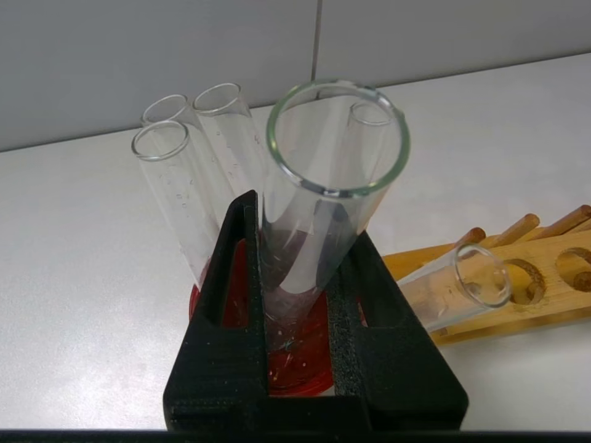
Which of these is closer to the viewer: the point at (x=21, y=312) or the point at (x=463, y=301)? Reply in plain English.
The point at (x=463, y=301).
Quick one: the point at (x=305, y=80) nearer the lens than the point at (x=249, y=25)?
no
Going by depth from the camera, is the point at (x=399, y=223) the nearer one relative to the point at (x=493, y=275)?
no
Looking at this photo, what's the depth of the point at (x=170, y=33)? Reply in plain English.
Estimated at 10.4 in.
